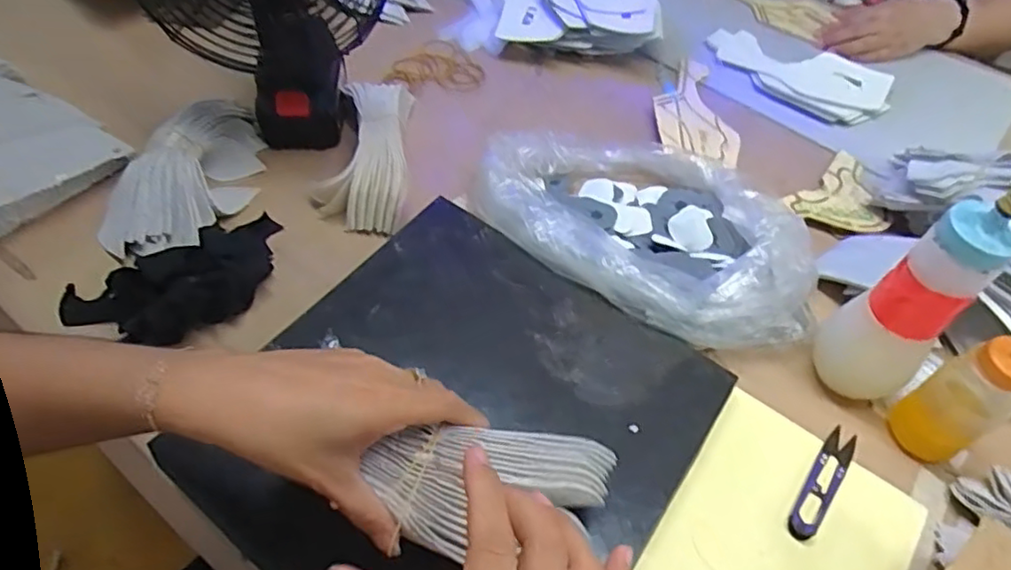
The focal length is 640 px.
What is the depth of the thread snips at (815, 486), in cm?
46.2
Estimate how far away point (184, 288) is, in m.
0.484
